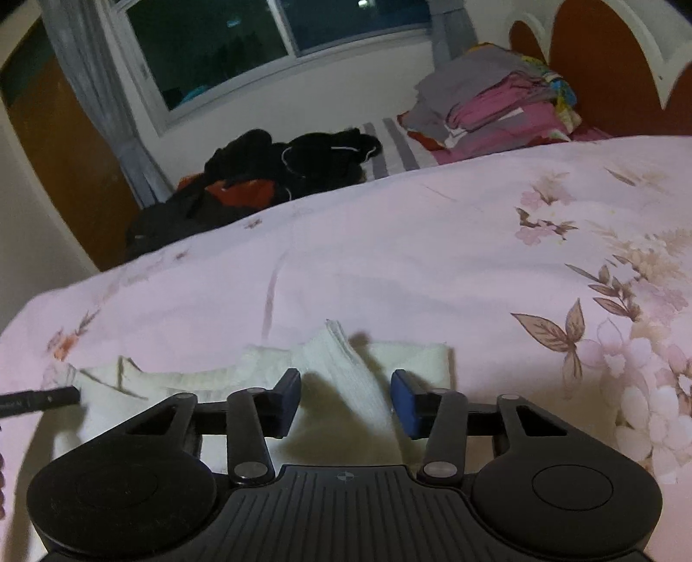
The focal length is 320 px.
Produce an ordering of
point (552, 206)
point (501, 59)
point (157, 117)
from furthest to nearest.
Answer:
point (157, 117), point (501, 59), point (552, 206)

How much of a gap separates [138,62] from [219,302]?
1939 mm

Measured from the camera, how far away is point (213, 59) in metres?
1.282

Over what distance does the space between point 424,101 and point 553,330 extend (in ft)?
4.533

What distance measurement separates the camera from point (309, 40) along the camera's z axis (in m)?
1.253

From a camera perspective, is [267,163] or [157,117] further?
[157,117]

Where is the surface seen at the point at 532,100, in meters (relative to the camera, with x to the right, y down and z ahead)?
(0.650, -0.673, 0.796)

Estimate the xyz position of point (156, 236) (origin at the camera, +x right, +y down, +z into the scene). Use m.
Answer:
(-0.614, -0.207, 0.928)

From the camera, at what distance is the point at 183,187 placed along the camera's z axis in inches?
46.76

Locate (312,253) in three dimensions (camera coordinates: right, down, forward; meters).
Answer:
(-0.024, -0.038, 0.269)

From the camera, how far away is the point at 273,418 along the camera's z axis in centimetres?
9.4

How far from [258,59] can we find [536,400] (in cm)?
184.6

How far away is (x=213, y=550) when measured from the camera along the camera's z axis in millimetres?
34

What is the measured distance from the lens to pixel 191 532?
0.121 feet

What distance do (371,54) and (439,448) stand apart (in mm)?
1760

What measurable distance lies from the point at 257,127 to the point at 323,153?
80.1 cm

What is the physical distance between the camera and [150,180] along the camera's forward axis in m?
1.539

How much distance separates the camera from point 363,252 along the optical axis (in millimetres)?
253

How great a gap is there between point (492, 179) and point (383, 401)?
9.75 inches

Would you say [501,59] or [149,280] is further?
[501,59]

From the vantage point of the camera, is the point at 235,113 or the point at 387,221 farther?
the point at 235,113

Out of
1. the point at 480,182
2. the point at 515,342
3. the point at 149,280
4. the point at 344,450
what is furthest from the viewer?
the point at 149,280

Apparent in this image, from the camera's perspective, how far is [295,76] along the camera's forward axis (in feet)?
4.444
